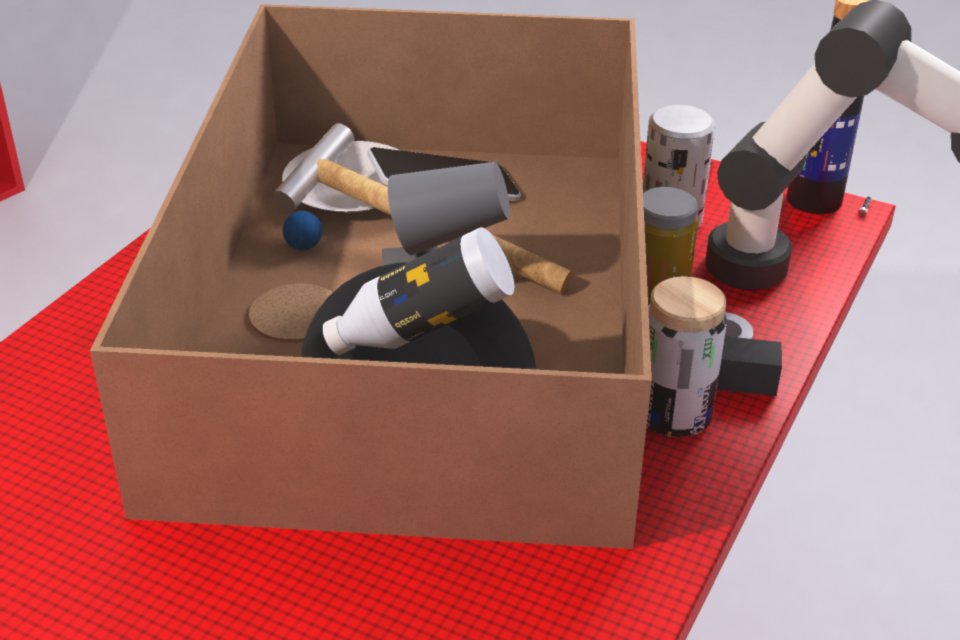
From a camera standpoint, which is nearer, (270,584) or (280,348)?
(270,584)

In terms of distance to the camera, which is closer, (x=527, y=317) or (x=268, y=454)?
(x=268, y=454)

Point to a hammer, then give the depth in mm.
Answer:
(377, 197), 1335 mm

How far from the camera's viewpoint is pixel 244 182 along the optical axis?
1377 mm

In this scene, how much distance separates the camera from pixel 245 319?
1262mm

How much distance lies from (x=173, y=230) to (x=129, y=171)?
73.00 inches

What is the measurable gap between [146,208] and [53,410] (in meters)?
1.680

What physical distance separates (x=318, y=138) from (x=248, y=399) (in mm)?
609

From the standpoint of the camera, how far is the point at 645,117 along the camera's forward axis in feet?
10.209

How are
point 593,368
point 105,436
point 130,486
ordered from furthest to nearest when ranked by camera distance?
point 593,368 > point 105,436 > point 130,486

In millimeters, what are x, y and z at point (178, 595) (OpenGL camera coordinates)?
(-225, -205, -995)

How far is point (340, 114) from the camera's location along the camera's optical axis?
1.500 meters

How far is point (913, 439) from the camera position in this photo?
2228mm

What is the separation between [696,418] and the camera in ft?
3.682

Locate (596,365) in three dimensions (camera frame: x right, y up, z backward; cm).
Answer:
(10.6, -4.1, -121.1)

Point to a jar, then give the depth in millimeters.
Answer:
(684, 354), 1077 millimeters

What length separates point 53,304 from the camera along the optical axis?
1.283 metres

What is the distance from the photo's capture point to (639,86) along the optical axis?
3.236 m

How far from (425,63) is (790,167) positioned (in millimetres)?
430
